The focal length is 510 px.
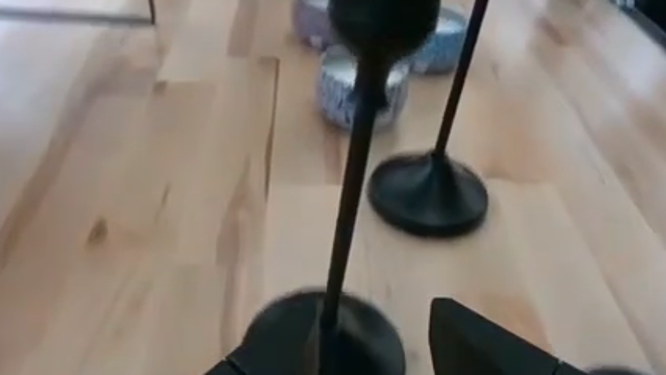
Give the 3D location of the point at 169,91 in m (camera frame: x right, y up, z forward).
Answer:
(-0.116, 0.067, 0.364)

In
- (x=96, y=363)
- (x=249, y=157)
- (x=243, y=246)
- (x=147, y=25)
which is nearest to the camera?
(x=96, y=363)

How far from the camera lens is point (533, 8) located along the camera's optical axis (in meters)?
0.546

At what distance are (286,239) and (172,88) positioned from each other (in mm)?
169

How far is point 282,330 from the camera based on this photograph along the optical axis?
85mm

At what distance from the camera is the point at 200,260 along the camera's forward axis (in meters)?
0.249

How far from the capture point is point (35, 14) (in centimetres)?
43.9

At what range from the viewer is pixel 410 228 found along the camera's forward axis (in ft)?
0.894

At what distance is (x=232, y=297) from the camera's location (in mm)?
232

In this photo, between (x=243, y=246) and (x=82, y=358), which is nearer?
(x=82, y=358)

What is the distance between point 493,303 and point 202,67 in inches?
10.82

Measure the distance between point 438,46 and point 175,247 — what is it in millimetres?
254

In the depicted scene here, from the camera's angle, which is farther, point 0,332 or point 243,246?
point 243,246

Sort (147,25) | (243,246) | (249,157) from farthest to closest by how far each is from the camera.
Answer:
1. (147,25)
2. (249,157)
3. (243,246)

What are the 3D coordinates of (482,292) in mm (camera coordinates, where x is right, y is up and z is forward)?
(74, -52, 248)

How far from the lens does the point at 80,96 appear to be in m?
0.350

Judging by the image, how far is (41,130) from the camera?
31.7cm

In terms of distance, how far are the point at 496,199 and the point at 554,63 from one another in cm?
21.0

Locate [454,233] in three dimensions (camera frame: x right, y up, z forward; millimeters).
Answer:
(65, -25, 272)

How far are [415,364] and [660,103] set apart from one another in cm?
33.2

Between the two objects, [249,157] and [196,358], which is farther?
[249,157]

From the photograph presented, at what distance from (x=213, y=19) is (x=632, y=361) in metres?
0.408

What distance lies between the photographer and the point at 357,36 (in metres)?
0.104
